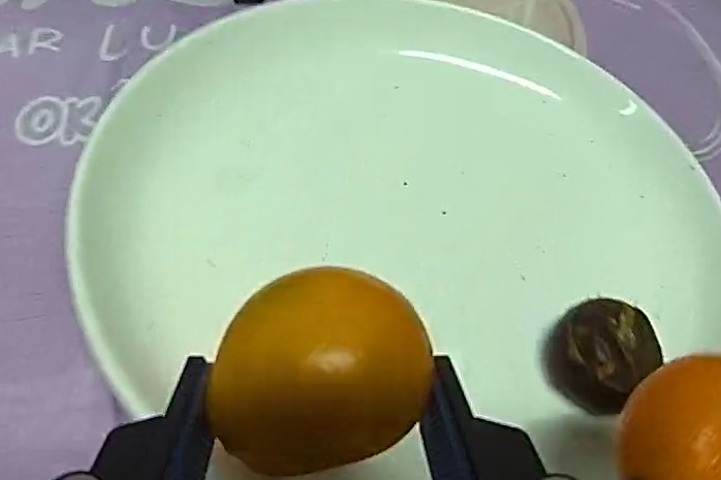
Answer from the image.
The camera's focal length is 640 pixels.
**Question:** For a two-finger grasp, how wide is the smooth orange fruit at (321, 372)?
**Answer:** About 1.5in.

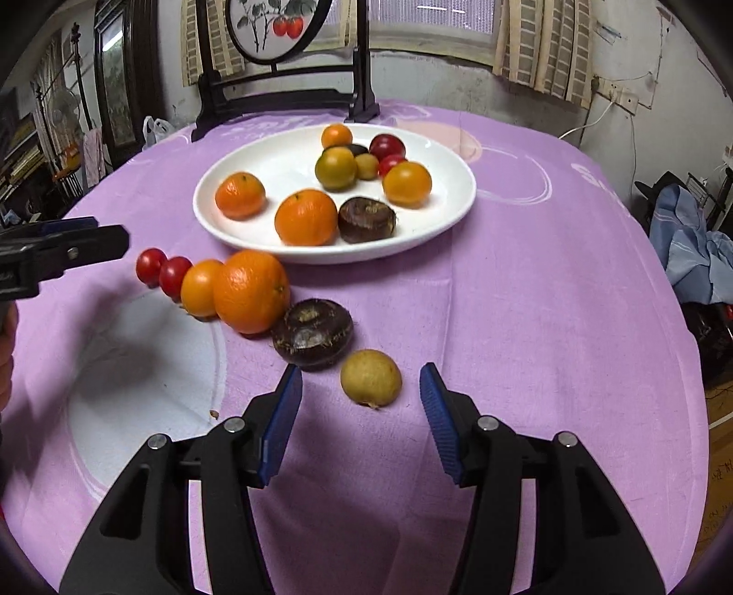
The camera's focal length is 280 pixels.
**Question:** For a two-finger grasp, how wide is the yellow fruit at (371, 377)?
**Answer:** About 1.2in.

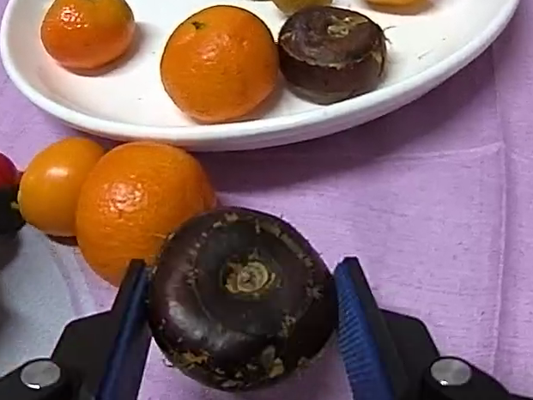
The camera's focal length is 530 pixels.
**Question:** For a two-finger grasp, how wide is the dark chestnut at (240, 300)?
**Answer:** About 1.6in.

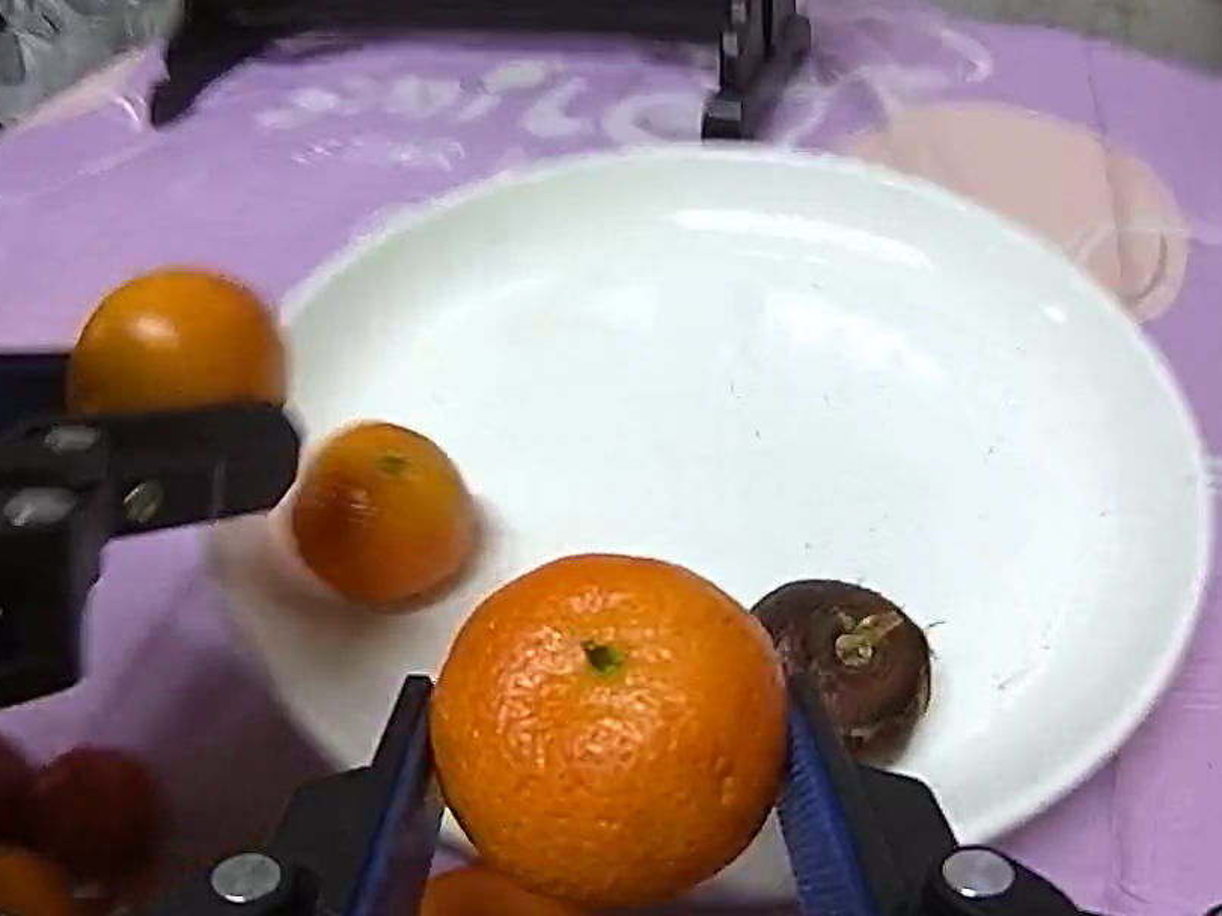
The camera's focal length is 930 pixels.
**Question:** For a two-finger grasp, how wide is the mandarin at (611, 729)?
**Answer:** About 1.6in.

